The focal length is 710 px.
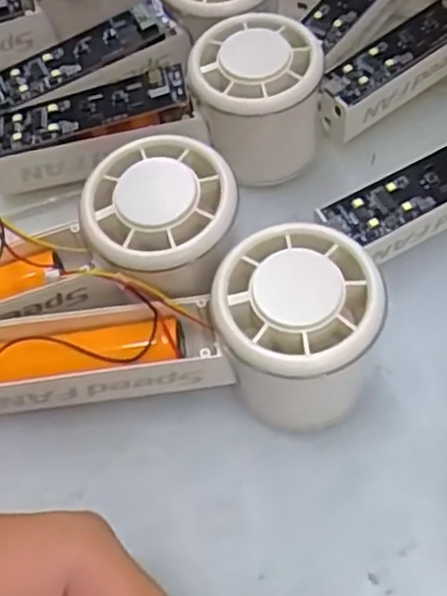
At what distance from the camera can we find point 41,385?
25.5 cm

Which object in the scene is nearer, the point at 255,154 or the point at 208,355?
the point at 208,355

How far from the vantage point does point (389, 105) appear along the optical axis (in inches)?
13.30

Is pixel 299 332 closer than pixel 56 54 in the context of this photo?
Yes

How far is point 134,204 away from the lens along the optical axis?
25.5 centimetres

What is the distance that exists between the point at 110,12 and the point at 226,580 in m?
0.248

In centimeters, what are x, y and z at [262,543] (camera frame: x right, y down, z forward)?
(1.3, 8.4, 25.8)

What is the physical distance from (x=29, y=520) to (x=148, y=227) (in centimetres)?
10.0

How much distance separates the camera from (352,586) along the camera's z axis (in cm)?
25.3

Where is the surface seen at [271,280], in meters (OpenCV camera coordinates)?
(0.016, -0.006, 0.242)

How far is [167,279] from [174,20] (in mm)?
143

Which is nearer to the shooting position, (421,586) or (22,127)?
(421,586)

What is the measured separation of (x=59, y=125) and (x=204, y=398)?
13.0cm

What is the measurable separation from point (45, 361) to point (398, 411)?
13.3 cm

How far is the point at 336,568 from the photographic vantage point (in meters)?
0.255

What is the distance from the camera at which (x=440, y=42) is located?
0.327m

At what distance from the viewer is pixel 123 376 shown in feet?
0.843

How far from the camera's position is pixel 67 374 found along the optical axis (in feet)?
0.829

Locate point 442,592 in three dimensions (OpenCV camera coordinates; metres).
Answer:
(0.073, 0.097, 0.250)

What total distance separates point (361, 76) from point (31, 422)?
20.7cm

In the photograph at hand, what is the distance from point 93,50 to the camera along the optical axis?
0.323 m

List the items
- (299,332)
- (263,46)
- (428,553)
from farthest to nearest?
(263,46) → (428,553) → (299,332)

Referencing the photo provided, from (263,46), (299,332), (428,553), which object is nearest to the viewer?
(299,332)
